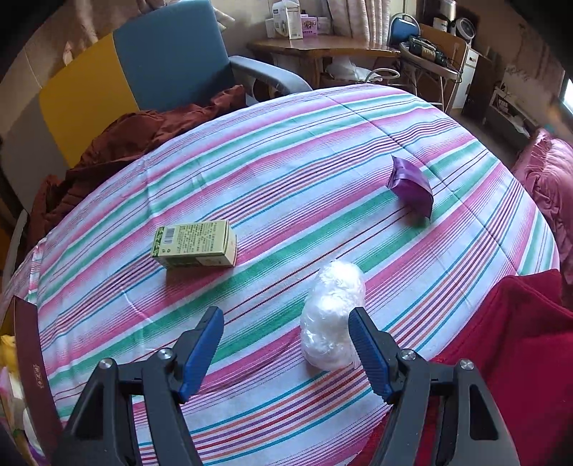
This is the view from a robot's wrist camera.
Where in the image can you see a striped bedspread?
[286, 151]
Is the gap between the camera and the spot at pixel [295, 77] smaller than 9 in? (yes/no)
No
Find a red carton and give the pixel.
I can't find the red carton in this picture.
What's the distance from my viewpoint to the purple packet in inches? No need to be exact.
The purple packet sits about 7 in away.
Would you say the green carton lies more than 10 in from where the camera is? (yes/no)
No
